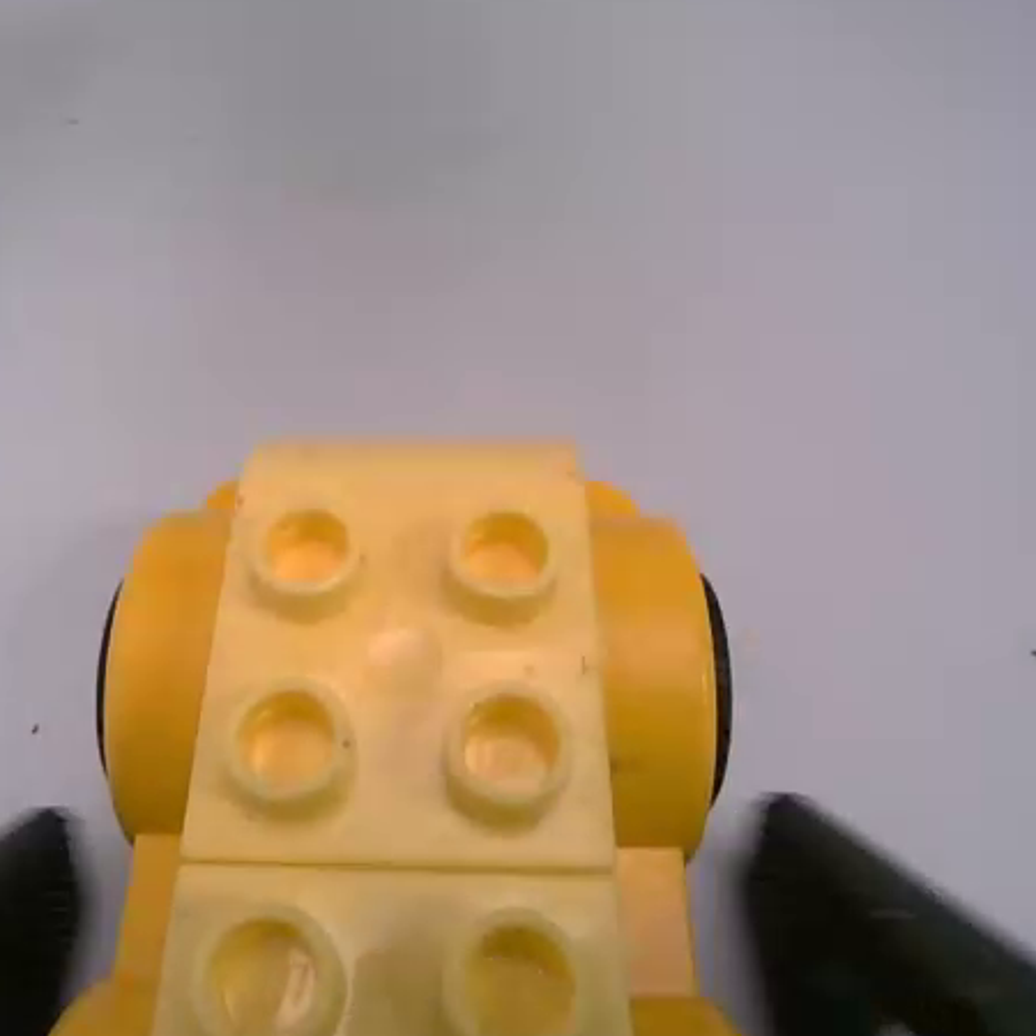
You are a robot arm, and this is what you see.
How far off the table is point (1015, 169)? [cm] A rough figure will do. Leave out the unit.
0
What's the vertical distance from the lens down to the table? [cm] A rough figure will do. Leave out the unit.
11
